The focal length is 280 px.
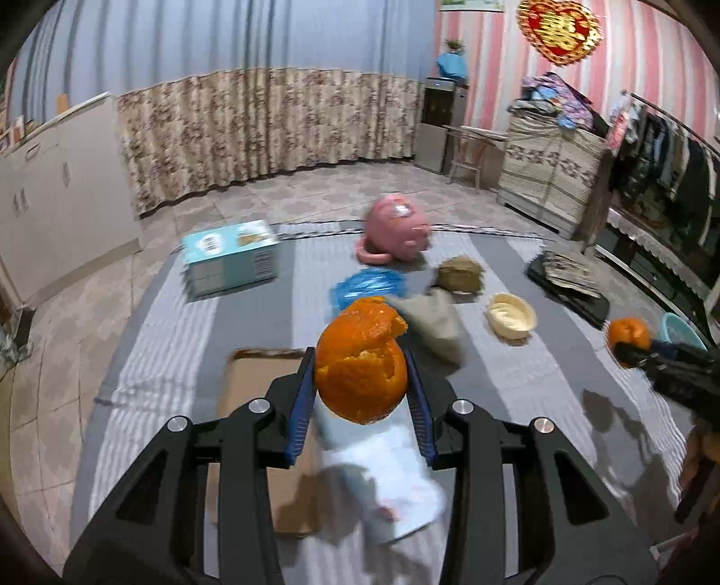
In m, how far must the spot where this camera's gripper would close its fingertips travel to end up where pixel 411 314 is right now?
0.10

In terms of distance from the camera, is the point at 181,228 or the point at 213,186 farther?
the point at 213,186

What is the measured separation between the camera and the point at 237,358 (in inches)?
8.55

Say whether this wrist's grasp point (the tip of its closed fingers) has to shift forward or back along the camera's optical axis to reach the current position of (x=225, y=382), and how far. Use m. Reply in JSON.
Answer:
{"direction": "forward", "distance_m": 0.067}

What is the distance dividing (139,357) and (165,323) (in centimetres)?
5.1

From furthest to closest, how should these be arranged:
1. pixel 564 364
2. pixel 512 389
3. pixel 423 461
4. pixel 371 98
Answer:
pixel 371 98 → pixel 564 364 → pixel 512 389 → pixel 423 461

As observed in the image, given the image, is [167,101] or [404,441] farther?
[167,101]

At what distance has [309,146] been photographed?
220.7 centimetres

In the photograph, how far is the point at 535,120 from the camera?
1.49 m

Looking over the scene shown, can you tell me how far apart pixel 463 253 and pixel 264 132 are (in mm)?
2070

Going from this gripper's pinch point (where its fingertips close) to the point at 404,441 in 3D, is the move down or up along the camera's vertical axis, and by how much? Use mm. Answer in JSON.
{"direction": "down", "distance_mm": 78}

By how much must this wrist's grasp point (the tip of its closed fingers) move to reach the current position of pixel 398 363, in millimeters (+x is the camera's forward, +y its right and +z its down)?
(-30, 15, -6)

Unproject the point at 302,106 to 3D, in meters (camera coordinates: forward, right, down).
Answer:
(1.927, -0.471, -1.496)

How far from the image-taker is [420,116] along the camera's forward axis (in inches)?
99.27

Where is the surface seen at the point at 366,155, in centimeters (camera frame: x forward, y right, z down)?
(258.6, 8.1, -132.1)

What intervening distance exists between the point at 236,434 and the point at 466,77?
3.15 m

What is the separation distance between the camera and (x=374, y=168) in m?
2.49

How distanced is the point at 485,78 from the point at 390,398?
3075 mm

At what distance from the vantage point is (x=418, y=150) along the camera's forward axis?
2.68 metres

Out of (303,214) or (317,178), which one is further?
(317,178)

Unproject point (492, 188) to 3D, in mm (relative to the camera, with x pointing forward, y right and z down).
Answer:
(2345, 1281, -943)

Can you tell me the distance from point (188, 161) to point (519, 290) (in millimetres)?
2153

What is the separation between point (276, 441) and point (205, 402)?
161 millimetres

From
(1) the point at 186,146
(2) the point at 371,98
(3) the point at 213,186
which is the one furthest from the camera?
(2) the point at 371,98

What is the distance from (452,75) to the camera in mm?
2032

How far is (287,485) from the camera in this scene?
14.3 cm

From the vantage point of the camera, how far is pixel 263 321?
0.26 m
